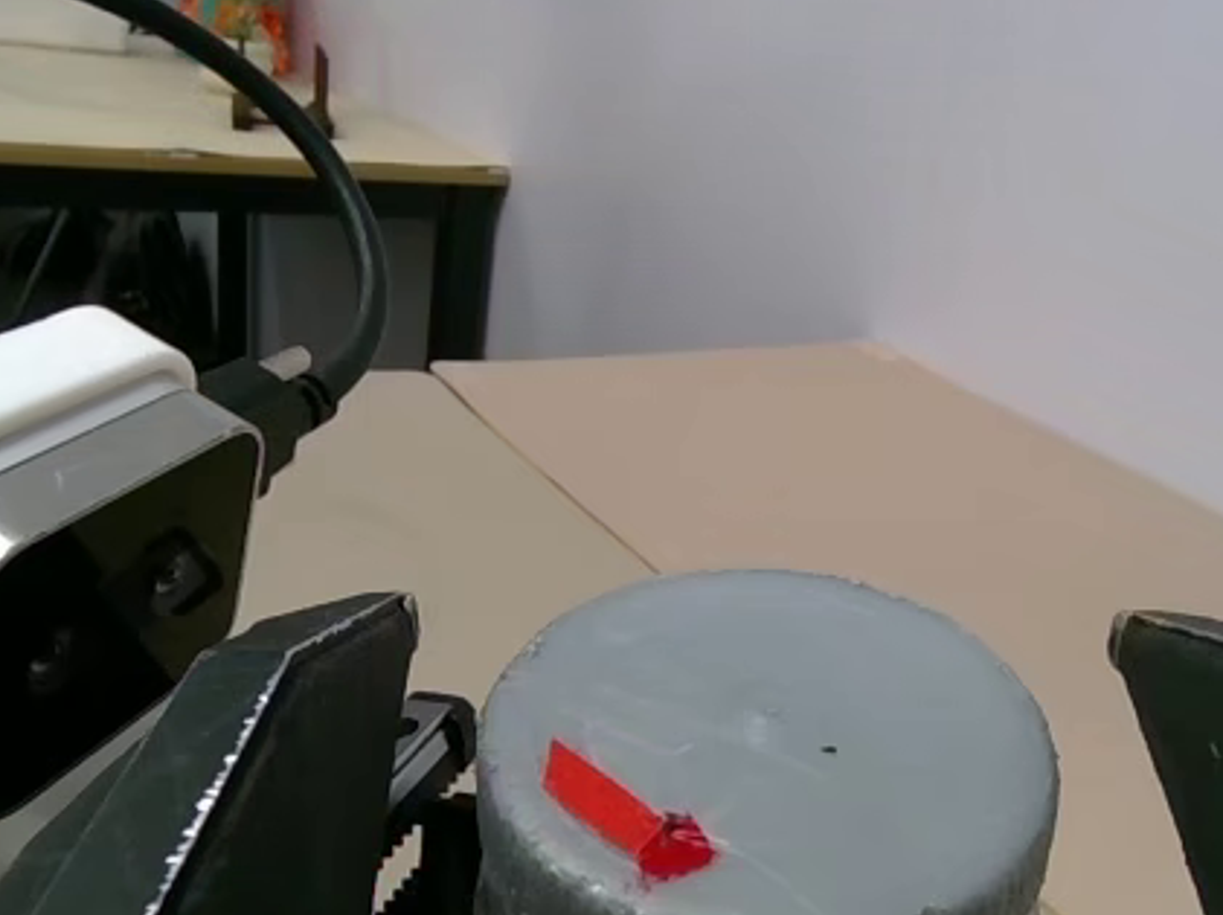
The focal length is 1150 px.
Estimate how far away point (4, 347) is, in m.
0.125
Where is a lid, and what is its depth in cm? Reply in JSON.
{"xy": [768, 800], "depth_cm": 7.8}
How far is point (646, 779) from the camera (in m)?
0.079
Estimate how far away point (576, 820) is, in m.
0.076
